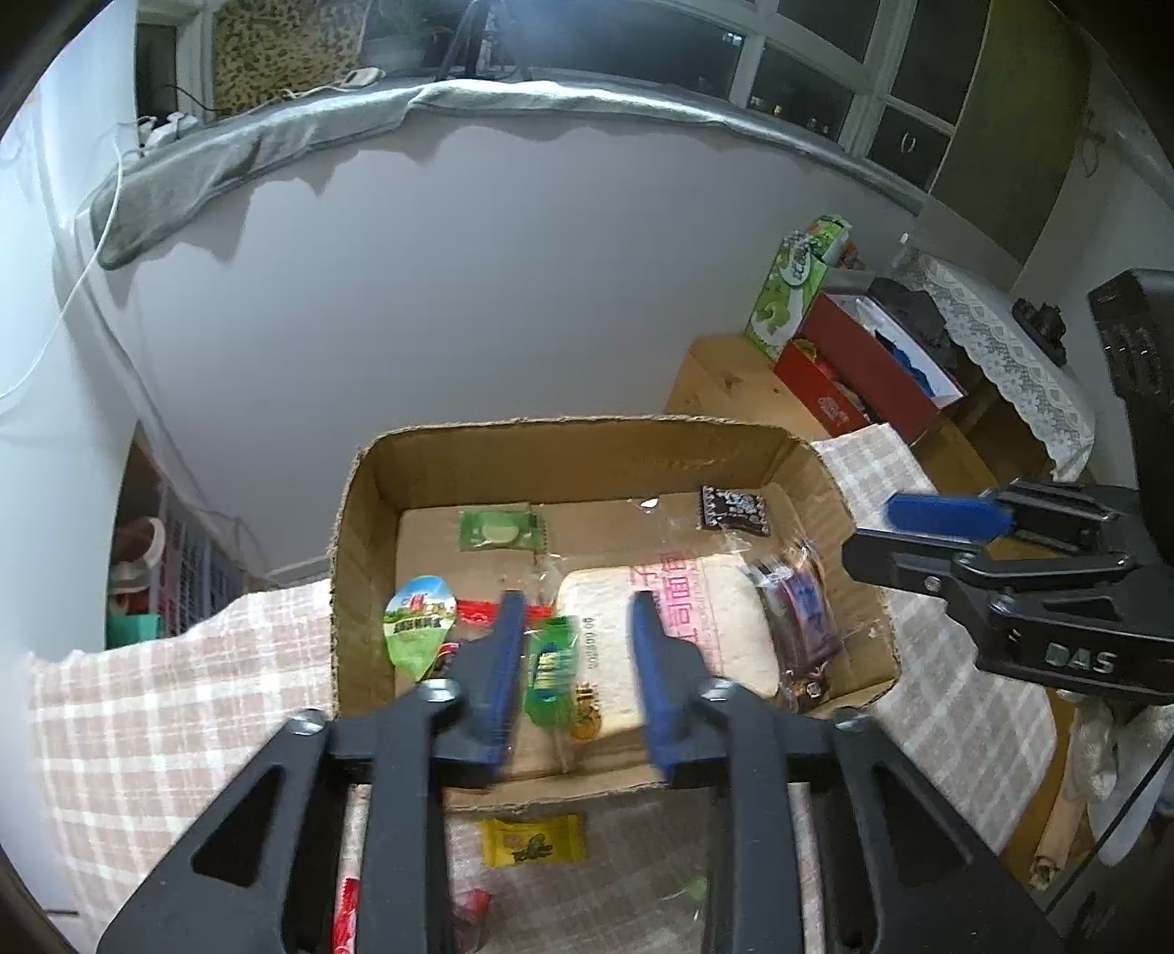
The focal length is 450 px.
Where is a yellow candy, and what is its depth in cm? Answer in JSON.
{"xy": [532, 839], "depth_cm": 15.9}
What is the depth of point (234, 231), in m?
0.332
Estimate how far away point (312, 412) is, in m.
0.586
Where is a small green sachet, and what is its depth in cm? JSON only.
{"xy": [502, 530], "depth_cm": 24.8}
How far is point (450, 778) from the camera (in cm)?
6.7
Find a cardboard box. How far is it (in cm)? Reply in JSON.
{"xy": [588, 448], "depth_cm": 24.5}
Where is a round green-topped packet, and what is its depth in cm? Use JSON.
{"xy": [420, 622], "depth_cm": 19.4}
